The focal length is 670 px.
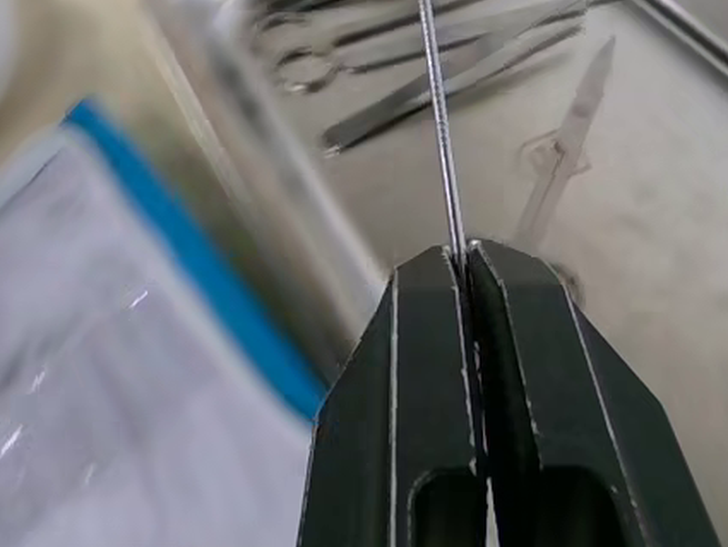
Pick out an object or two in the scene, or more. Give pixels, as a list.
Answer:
- thin straight metal instrument [432, 60]

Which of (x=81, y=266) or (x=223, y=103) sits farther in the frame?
(x=223, y=103)

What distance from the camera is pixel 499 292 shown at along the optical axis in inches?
2.96

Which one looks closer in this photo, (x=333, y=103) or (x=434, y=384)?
(x=434, y=384)

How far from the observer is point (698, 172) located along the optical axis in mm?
221

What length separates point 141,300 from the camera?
0.190m

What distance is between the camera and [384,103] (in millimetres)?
245

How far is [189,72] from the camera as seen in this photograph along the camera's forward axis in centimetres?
24.5

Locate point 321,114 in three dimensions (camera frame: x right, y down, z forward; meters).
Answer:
(-0.016, -0.058, 0.243)

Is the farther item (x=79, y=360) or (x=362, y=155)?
(x=362, y=155)

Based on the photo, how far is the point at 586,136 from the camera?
0.232m

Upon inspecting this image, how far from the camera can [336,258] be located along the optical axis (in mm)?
205

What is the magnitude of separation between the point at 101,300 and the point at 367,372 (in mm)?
143

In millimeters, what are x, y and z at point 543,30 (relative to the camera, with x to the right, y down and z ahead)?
(74, -100, 264)

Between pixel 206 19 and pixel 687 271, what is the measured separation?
0.653 ft

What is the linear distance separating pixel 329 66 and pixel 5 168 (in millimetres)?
119

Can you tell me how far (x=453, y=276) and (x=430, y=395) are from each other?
0.82 inches

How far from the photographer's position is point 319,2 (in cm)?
27.5
